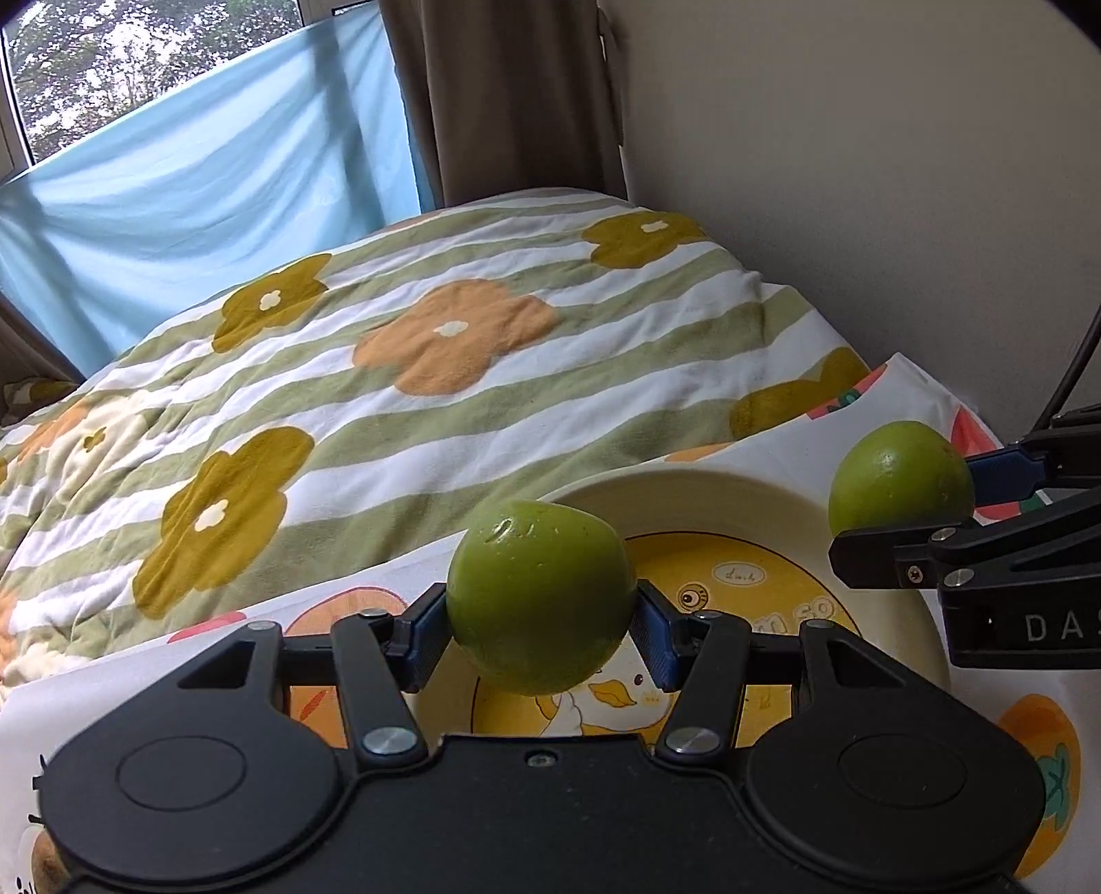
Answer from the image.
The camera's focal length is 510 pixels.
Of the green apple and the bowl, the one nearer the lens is the green apple.
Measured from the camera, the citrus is 12.5 cm away.
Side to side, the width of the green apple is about 4.9 cm.
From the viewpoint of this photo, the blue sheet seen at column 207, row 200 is 98.5 cm away.
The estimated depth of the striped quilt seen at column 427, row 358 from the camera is 66.3 cm.
